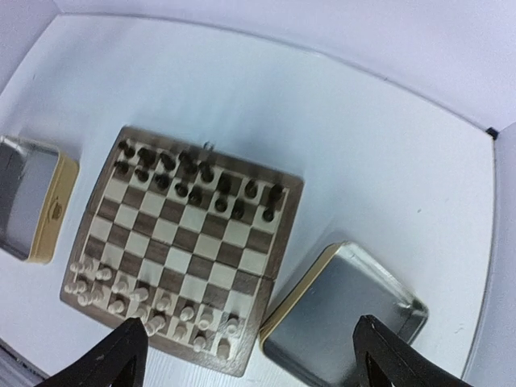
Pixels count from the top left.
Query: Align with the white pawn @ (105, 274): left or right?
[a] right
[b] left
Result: [b]
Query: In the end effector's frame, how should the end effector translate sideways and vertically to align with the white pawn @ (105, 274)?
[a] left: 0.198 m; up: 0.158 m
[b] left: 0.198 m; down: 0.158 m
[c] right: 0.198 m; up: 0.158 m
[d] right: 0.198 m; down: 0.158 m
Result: [b]
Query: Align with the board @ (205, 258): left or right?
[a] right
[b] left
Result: [b]
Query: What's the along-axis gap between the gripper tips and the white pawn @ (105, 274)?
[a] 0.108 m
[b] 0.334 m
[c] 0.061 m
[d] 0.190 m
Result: [d]
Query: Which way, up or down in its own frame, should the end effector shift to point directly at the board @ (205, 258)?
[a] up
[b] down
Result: [b]
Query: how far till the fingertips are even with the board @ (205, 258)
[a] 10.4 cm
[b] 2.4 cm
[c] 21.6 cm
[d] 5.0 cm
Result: [c]
